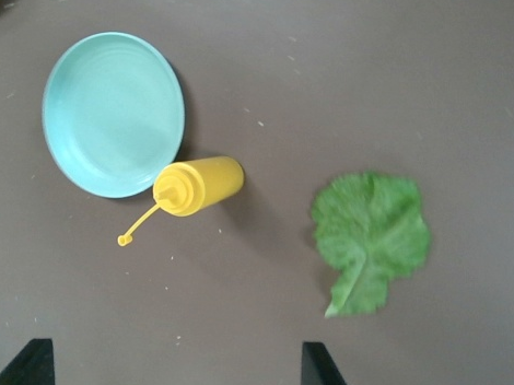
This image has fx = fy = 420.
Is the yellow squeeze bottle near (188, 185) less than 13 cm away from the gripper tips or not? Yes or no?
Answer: No
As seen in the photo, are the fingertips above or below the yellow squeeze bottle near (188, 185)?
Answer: Below
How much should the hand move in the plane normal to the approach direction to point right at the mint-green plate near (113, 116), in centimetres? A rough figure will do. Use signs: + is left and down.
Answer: 11, -12
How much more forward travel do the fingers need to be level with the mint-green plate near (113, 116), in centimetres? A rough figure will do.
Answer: 39
